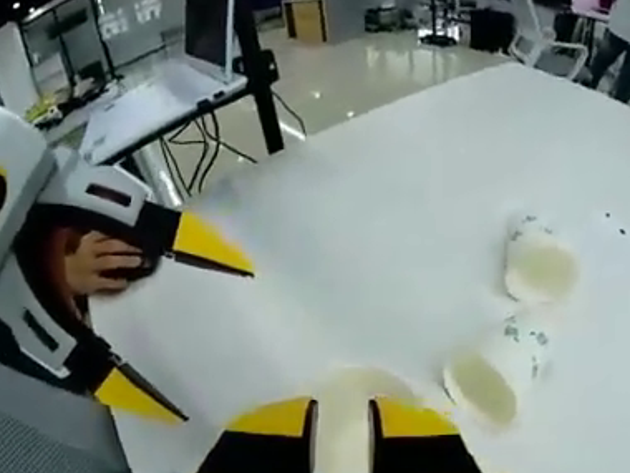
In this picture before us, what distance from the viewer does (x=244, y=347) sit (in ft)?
1.057

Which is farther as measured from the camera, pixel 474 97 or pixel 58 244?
pixel 474 97

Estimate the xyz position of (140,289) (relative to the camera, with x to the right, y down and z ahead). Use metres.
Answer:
(-0.225, 0.068, 0.407)

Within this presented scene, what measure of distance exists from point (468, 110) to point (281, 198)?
0.433 metres

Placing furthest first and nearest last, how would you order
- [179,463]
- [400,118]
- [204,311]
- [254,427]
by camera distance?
1. [400,118]
2. [204,311]
3. [179,463]
4. [254,427]

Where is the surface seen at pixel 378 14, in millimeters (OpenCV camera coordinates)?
(834, -3082, 4076)

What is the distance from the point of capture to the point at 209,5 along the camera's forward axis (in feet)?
1.406

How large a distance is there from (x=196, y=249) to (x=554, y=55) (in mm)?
2272

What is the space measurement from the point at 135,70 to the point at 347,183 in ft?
19.710

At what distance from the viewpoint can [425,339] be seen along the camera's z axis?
29.6cm

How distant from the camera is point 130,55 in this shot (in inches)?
186.47

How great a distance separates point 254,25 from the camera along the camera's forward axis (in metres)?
0.530

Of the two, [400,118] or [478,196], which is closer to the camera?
[478,196]

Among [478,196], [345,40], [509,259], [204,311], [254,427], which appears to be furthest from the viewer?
[345,40]

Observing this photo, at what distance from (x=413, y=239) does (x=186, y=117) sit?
1.080ft

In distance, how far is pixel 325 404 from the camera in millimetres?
265

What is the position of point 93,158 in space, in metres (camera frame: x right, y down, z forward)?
(-0.299, -0.102, 0.394)

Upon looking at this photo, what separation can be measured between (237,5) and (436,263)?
51.8cm

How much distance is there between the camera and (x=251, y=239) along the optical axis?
0.438 metres

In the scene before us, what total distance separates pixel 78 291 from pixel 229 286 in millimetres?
234

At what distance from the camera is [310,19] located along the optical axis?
13.292 ft

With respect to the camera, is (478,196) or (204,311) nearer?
(204,311)

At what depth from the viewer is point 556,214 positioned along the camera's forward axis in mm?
377
